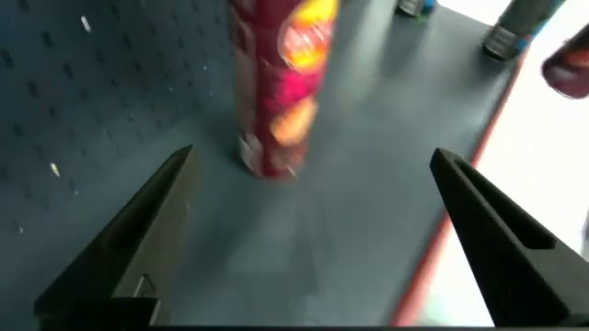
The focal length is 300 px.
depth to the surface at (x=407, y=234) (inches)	11.0
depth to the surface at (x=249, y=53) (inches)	7.3
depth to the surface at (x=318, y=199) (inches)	11.7
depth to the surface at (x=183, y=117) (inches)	13.3
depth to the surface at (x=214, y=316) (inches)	9.1
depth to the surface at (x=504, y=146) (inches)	14.9
